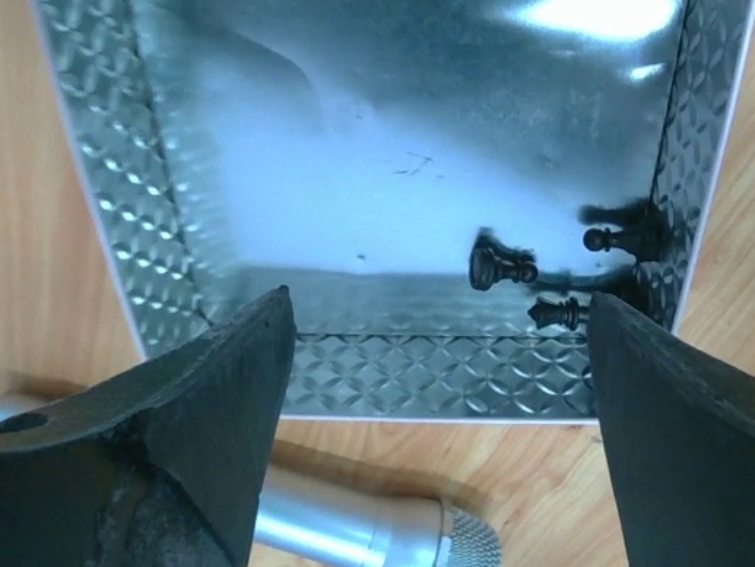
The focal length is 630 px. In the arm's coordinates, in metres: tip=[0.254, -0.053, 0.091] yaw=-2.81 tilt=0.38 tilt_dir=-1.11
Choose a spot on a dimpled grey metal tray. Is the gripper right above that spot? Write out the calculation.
Dimpled grey metal tray: at (364, 82)
Spot straight below the gripper: (453, 163)
Offset right in the picture ≈ -0.029 m
Offset up in the picture ≈ 0.028 m
Picture right, in the arm's axes = (cos(yaw), sin(yaw)) = (cos(-2.81), sin(-2.81)) = (-0.946, -0.326)
Picture up, in the arm's axes = (-sin(yaw), cos(yaw)) = (0.326, -0.946)
Move = offset right × picture right + offset up × picture up = -0.029 × (-0.946, -0.326) + 0.028 × (0.326, -0.946) = (0.037, -0.017) m
Target = tip + move = (0.254, -0.053) + (0.037, -0.017) = (0.291, -0.070) m
Distance to move = √(0.037² + (-0.017)²) = 0.041 m
Lined up (within 0.02 m)? 0.041 ≥ 0.02, so no
